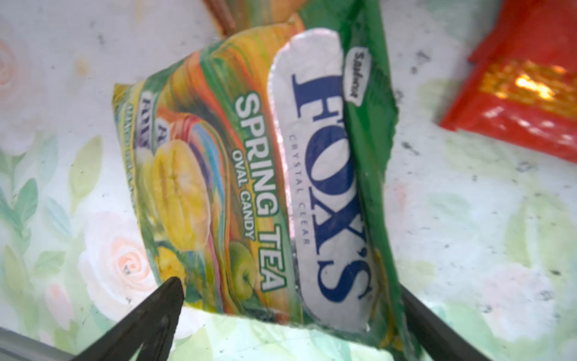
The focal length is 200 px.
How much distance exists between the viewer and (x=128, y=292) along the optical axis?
159mm

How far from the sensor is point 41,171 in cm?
16.3

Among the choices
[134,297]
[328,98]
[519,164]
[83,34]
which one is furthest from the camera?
[134,297]

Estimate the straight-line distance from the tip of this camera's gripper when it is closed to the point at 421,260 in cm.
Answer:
7.8

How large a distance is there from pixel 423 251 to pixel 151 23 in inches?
7.85

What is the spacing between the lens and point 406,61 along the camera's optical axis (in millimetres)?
97

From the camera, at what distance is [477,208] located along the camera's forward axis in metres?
0.10

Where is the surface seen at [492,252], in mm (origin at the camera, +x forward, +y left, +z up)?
(100, -105, -36)

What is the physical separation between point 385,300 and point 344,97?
6.1cm

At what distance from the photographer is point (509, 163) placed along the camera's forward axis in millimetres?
94

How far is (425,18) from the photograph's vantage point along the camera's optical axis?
0.09 m

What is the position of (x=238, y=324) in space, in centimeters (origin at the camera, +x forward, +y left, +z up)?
(14.0, 3.0, -9.7)

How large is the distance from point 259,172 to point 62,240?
0.676 ft

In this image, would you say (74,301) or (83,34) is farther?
(74,301)

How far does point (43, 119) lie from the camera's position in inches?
6.10

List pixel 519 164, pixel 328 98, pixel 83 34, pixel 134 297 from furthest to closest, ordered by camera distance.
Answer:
pixel 134 297 → pixel 83 34 → pixel 519 164 → pixel 328 98

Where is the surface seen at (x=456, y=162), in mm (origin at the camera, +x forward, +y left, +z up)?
(98, -85, 5)

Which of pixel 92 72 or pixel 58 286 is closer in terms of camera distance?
pixel 92 72

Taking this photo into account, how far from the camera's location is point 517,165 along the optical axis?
0.09m

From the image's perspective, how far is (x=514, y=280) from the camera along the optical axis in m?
0.10

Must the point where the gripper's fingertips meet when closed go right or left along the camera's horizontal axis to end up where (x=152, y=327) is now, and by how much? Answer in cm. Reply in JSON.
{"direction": "left", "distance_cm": 4.6}

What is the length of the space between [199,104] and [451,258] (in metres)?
0.14

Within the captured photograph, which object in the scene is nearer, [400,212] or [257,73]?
[257,73]

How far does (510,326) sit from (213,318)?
0.17m

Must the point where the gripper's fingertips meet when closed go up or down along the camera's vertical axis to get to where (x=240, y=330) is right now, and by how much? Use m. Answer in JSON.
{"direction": "down", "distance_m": 0.050}

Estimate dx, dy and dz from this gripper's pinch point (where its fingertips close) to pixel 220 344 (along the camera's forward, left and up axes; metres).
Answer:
(0.052, 0.043, -0.064)
